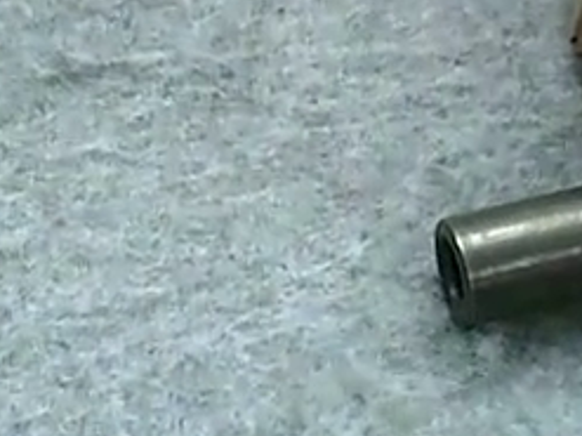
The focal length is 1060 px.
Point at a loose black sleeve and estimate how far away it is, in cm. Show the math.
Position in the image: (559, 246)
Edge pixels: (549, 193), (572, 297)
Size in pixels = √((572 - 549)² + (297 - 193)²) = 107 px
True size ≈ 1.7 cm
Depth = focal length · true size / size in pixels = 1060 · 1.7 / 107 = 16.8 cm
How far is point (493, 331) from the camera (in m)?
0.174
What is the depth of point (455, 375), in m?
0.172
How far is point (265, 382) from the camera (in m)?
0.175
